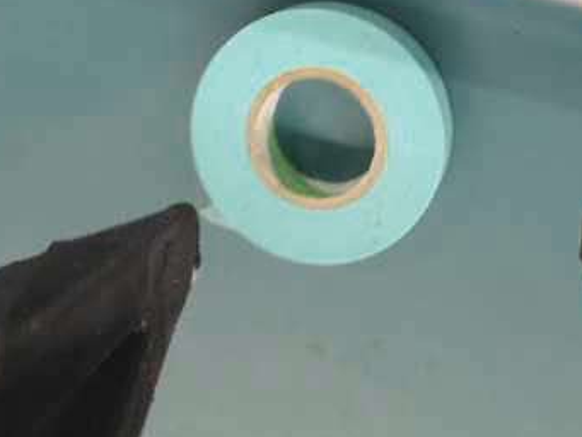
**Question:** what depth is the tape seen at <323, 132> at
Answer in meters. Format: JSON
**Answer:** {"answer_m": 0.236}

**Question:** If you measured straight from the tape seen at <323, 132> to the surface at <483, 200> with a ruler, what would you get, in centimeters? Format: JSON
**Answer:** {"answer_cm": 3.7}

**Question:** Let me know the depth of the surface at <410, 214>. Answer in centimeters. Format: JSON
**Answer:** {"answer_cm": 22.3}

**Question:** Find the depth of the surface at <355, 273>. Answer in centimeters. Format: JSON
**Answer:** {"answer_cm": 24.4}

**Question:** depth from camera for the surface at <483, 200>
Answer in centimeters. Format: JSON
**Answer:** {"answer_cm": 23.1}

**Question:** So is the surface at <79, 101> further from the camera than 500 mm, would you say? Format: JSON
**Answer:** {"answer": false}

